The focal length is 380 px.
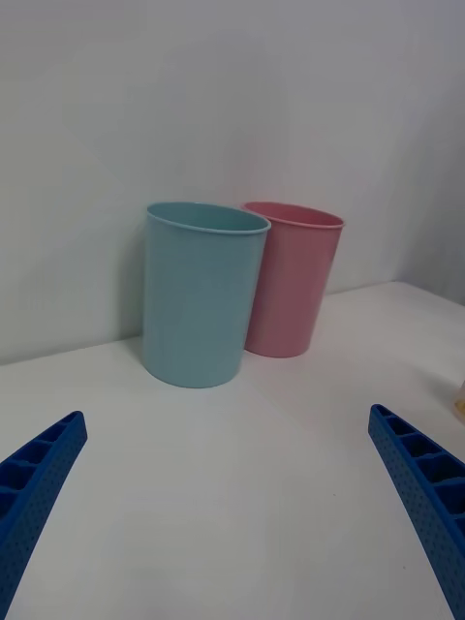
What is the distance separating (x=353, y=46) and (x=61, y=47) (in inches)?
19.44

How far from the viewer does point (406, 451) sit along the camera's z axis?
12.1 centimetres

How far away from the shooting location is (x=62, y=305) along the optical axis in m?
0.520

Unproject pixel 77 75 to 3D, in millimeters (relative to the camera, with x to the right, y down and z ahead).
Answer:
(-177, -272, 433)

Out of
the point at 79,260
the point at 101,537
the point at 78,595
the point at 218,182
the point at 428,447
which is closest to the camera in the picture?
the point at 428,447

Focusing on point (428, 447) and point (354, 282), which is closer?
point (428, 447)

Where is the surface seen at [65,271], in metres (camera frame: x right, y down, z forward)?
(-0.221, -0.054, 0.507)

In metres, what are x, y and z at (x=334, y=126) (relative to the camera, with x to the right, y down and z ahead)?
(0.191, -0.342, 0.697)

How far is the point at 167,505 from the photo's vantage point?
0.337 meters

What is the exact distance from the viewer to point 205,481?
36.6cm

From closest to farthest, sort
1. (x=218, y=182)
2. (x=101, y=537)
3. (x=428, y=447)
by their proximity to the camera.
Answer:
(x=428, y=447) < (x=101, y=537) < (x=218, y=182)

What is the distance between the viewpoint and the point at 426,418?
0.509 m

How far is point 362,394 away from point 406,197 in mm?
605

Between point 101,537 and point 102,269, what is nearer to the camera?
point 101,537

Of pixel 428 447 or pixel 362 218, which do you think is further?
pixel 362 218

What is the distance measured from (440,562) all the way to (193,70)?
575 mm

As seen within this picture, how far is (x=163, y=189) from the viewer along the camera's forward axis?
547 mm

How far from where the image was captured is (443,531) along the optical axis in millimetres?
94

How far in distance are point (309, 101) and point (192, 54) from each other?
0.774ft

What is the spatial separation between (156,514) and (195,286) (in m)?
0.238

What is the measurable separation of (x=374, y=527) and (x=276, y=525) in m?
0.094

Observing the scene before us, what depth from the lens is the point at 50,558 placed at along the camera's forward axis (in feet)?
0.919

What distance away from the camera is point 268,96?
1.939ft
